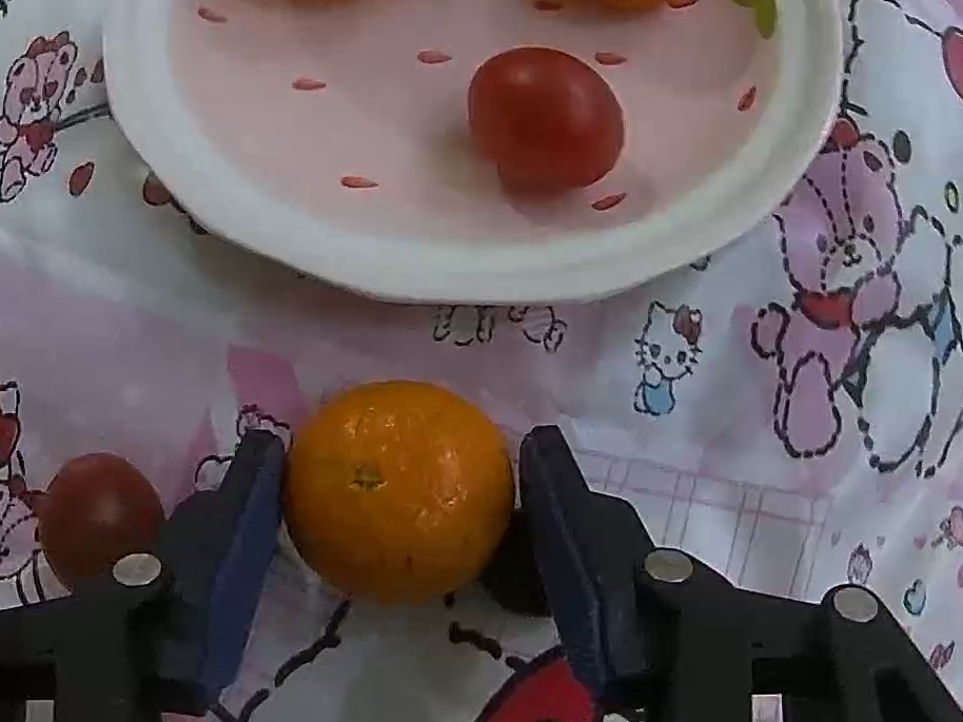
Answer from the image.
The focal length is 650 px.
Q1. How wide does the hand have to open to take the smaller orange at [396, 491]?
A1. About 0.040 metres, judging by the image.

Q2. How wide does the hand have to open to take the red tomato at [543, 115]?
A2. About 0.033 metres, judging by the image.

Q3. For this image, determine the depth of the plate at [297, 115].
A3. Roughly 0.164 metres.

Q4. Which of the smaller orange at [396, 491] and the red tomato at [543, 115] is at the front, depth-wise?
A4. The smaller orange, it seems.

